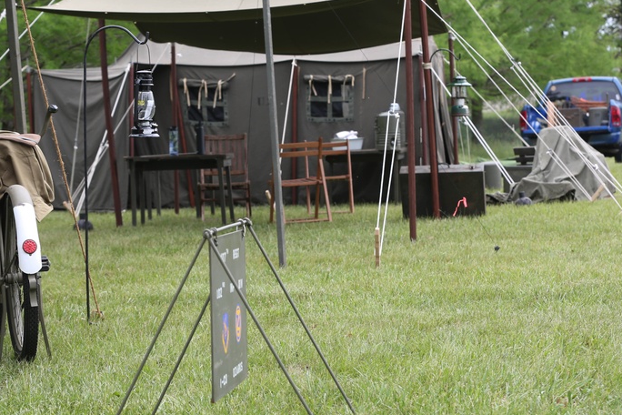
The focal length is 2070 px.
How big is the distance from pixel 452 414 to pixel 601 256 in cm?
686

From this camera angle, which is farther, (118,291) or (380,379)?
(118,291)

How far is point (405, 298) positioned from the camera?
10.6 metres

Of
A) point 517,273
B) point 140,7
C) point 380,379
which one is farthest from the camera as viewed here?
point 140,7

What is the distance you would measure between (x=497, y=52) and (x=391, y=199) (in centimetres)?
1380

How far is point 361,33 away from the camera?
2025 cm

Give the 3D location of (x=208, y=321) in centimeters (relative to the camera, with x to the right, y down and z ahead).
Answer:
(-50, 55, 1001)

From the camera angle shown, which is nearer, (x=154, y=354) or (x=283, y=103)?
(x=154, y=354)

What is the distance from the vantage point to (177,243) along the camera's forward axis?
1706cm

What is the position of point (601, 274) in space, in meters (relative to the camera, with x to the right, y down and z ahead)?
(1.64, 0.38, 11.69)

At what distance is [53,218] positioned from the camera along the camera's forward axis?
2454 cm

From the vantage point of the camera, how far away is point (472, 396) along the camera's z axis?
6.86 meters

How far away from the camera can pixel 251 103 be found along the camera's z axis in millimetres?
25025

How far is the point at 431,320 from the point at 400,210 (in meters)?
12.7

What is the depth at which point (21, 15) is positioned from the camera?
25592mm

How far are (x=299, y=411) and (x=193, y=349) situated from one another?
2.03 m

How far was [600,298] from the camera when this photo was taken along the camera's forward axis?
10.2 meters

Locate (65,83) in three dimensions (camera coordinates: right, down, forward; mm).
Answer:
(-3027, -1533, 25470)

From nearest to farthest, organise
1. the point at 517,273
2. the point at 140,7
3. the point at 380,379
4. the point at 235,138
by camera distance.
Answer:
the point at 380,379 → the point at 517,273 → the point at 140,7 → the point at 235,138

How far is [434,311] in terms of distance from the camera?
9905 millimetres

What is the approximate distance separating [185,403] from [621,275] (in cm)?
498

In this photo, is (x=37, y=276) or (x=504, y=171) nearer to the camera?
(x=37, y=276)

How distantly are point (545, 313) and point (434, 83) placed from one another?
1559cm
